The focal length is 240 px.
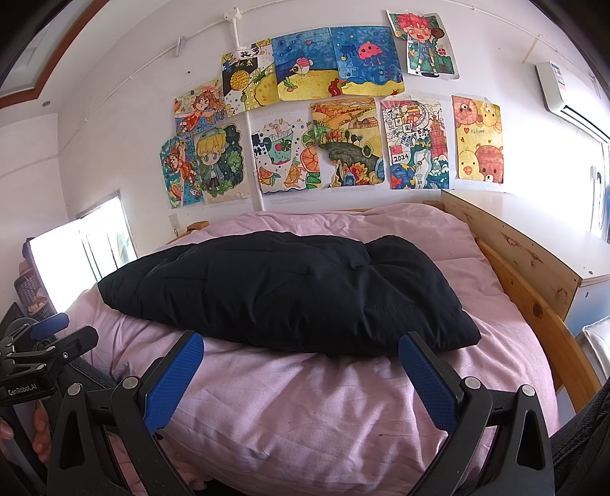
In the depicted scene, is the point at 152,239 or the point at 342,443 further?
the point at 152,239

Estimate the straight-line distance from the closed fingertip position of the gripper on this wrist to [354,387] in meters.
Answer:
0.09

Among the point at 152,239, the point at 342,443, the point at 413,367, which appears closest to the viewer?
the point at 413,367

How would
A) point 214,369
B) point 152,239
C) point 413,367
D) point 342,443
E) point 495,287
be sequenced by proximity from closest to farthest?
point 413,367, point 342,443, point 214,369, point 495,287, point 152,239

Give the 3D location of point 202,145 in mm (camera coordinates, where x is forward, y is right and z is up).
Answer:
(895, -442, 530)

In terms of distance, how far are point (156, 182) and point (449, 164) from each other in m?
1.36

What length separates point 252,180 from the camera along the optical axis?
0.93 m

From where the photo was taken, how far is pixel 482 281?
0.32m

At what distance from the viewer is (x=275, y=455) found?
0.13 m

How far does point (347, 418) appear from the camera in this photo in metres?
0.15

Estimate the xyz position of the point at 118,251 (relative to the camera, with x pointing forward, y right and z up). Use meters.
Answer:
(1.271, -1.268, 0.077)

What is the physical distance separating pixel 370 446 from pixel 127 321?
338mm

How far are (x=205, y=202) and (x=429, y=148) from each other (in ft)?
3.27

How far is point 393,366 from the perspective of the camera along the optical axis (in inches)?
7.04

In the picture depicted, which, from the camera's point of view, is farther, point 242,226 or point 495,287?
point 242,226

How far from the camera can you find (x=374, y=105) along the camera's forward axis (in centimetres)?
68.1

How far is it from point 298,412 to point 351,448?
0.171ft

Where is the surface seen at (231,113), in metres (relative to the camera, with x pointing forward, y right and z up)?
(0.769, -0.276, 0.597)

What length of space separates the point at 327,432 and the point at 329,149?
34.07 inches

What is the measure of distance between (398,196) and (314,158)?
13.90 inches

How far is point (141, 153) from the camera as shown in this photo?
3.068 ft

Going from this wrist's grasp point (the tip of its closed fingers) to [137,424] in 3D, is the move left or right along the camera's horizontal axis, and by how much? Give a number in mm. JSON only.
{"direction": "left", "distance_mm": 49}

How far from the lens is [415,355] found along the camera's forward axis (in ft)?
0.29

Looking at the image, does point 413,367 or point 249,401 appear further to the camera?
point 249,401

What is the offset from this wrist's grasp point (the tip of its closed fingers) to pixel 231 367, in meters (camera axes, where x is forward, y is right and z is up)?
(0.073, -0.067, -0.065)

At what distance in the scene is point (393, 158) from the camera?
0.75 metres

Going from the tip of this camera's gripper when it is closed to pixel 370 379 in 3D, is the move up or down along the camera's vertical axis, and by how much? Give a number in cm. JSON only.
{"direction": "down", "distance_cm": 6.3}
